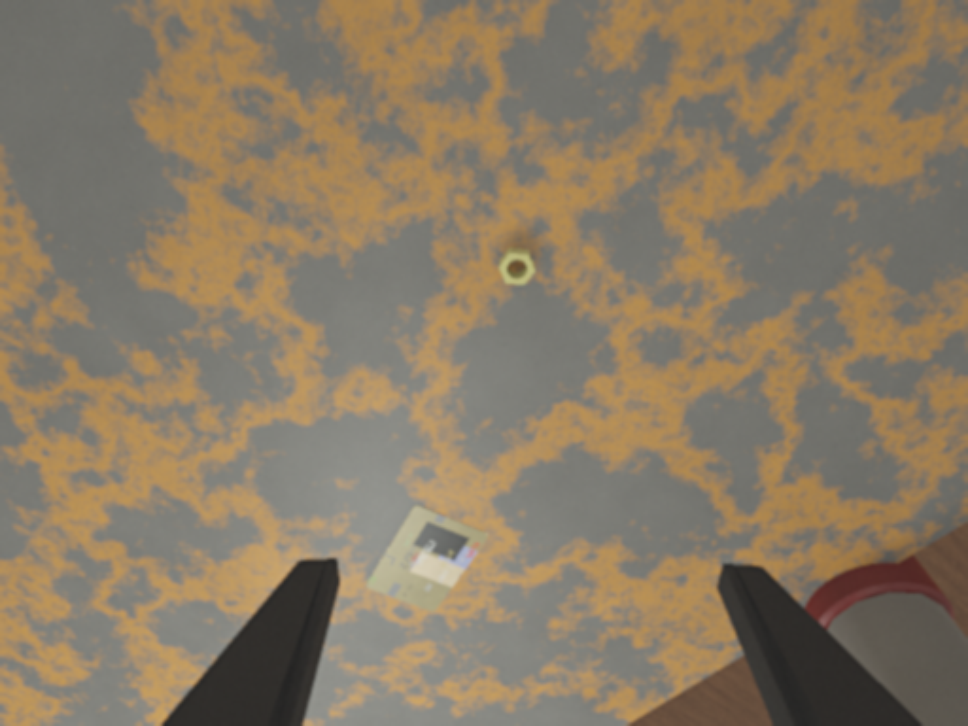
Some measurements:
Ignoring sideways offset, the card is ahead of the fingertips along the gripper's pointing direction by 219 mm.
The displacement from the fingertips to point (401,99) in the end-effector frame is 47 mm to the left, 66 mm up and 218 mm forward.
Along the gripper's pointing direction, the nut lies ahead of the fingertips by 212 mm.
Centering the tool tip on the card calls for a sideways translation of 49 mm to the left.
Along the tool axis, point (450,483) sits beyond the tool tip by 219 mm.
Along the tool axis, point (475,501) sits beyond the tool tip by 219 mm.
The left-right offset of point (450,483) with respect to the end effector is 31 mm to the left.
